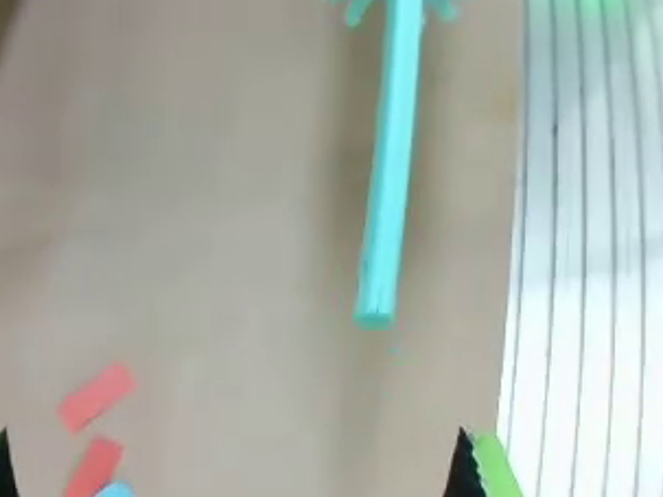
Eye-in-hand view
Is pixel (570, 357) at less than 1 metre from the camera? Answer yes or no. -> Yes.
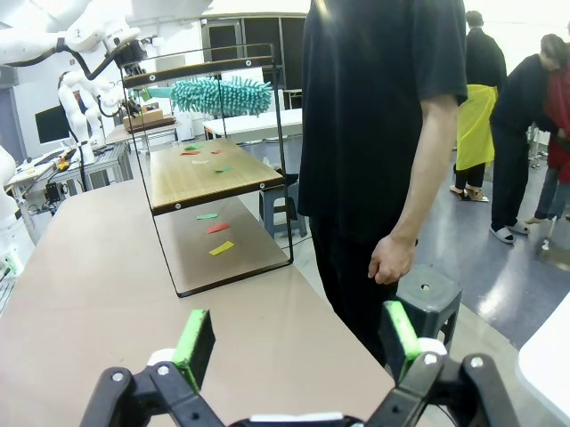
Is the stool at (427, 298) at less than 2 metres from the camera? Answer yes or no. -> Yes.
